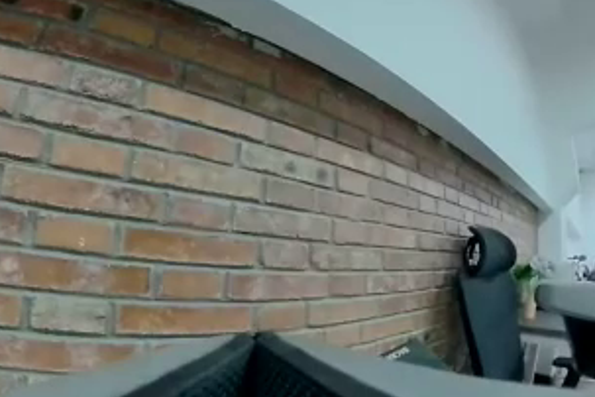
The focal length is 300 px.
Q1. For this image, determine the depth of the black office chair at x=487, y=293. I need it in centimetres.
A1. 82.6 cm

